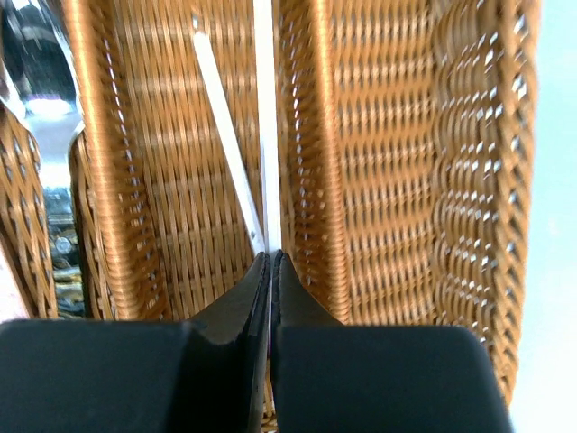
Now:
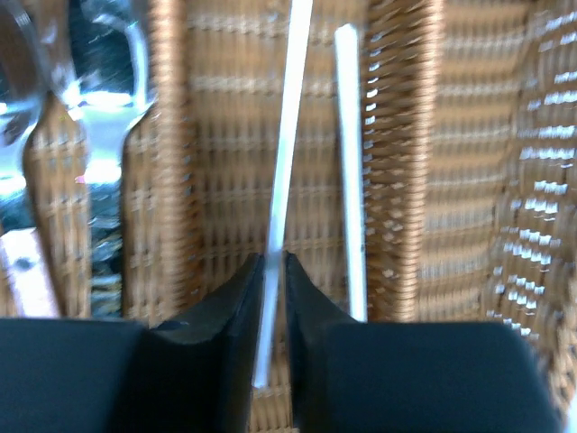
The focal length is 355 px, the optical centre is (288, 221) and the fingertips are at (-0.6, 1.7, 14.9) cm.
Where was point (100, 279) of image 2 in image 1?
[62, 272]
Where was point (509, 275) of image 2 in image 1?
[453, 277]
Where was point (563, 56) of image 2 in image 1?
[466, 26]
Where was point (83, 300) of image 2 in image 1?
[50, 296]
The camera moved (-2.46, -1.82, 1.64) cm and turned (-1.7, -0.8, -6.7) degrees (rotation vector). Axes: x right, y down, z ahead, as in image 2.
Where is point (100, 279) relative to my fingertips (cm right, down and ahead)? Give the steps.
Same point in image 1: (62, 272)
Lens distortion: small
Without the rotation = (62, 272) rotated by (1.7, 0.8, 6.7) degrees = (66, 235)
Disparity in y = 235 - 279 = -44 px
Pixels from centre = 235 - 221 = 14 px
Depth = (focal length * move down - pixels from centre * move ahead) / disparity = (355 * (-1.82) - 14 * 1.64) / (-44) = (-646.1 - 22.96) / (-44) = -669.06 / (-44) = 15.2 cm
Right of the camera ~ -8.2 cm
Down from the camera ~ 2.5 cm
From the fingertips = (right, down, depth) - fingertips = (-8.2, 2.5, 15.2) - (-0.6, 1.7, 14.9) = (-7.6, 0.8, 0.3) cm
Would closing now pinch that exact spot? no
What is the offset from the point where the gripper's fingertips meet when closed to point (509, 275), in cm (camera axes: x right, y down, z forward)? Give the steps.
Same point in image 1: (453, 277)
Lens distortion: small
Without the rotation = (453, 277) rotated by (1.7, 0.8, 6.7) degrees = (451, 286)
Disparity in x = 451 - 509 = -58 px
Pixels from centre = 451 - 288 = 163 px
Depth = (focal length * move right - pixels from centre * move ahead) / disparity = (355 * (-2.46) - 163 * 1.64) / (-58) = (-873.3 - 267.32) / (-58) = -1140.62 / (-58) = 19.7 cm
Right of the camera = (x - centre x) * depth / focal length = (509 - 288) * 19.7 / 355 = 12.3 cm
Down from the camera = (y - centre y) * depth / focal length = (275 - 221) * 19.7 / 355 = 3.0 cm
From the fingertips = (right, down, depth) - fingertips = (12.3, 3.0, 19.7) - (-0.6, 1.7, 14.9) = (12.9, 1.3, 4.8) cm
Would closing now pinch that exact spot? no
